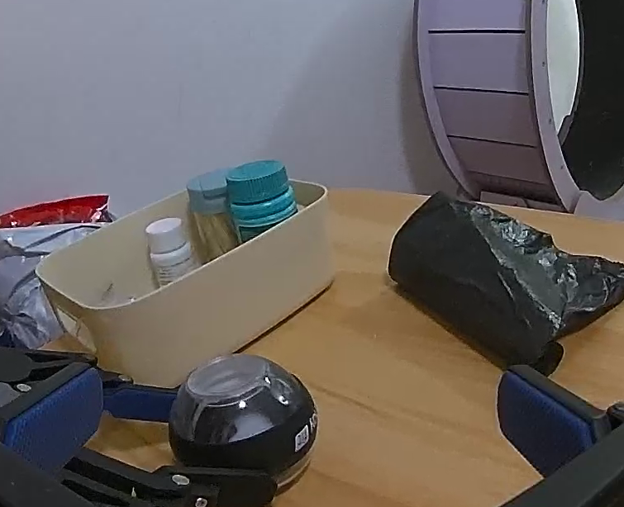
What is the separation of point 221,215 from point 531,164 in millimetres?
841

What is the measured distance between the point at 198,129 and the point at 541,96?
615 millimetres

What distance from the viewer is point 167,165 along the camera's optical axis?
1.029 m

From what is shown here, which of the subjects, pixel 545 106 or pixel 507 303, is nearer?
pixel 507 303

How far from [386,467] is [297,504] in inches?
1.79

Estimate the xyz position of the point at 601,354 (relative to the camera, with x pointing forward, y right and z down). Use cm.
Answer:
(32.0, 16.4, 5.9)

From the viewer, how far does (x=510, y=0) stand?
1010mm

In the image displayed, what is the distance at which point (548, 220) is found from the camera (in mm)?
481

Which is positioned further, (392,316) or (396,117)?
(396,117)

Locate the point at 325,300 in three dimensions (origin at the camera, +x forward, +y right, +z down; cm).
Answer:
(43.8, 0.9, 3.4)

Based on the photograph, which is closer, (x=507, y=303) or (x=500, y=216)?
(x=507, y=303)

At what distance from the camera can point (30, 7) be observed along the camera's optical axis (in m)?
0.807

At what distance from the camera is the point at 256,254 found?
15.03 inches

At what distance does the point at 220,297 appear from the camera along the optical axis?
1.210ft

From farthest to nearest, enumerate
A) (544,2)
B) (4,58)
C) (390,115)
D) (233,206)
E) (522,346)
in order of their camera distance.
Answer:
1. (390,115)
2. (544,2)
3. (4,58)
4. (233,206)
5. (522,346)

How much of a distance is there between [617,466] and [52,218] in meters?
0.903

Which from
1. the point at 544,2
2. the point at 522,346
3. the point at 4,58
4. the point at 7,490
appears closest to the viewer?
the point at 7,490

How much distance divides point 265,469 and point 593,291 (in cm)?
22.0

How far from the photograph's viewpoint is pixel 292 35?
44.41 inches

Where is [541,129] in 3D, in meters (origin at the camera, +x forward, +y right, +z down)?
(1.055, 0.420, -0.223)

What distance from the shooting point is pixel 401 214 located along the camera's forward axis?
55.0 cm

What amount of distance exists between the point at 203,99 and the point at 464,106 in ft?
1.668

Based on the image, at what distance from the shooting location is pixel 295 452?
26.8cm
